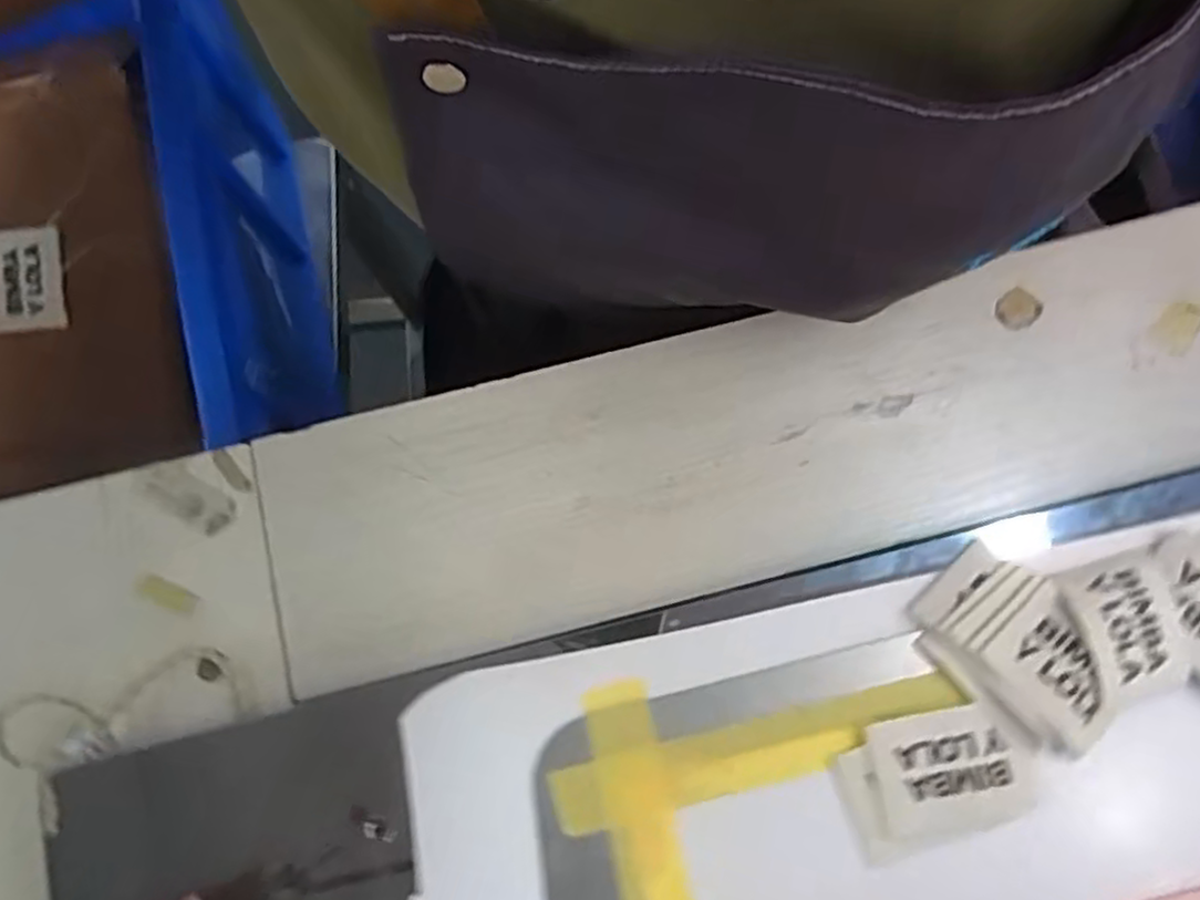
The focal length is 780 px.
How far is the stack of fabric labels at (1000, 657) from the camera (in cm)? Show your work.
Edge pixels: (942, 571), (1111, 718)
True span ~ 8.3 cm
Span in the image = sqrt((1111 - 942)**2 + (718 - 571)**2) = 224 px
Depth = focal length * true span / span in the image = 780 * 8.3 / 224 = 28.9 cm
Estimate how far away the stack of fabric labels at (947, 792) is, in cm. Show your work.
Edge pixels: (847, 813), (1031, 753)
True span ~ 7.1 cm
Span in the image = sqrt((1031 - 847)**2 + (813 - 753)**2) = 194 px
Depth = focal length * true span / span in the image = 780 * 7.1 / 194 = 28.5 cm
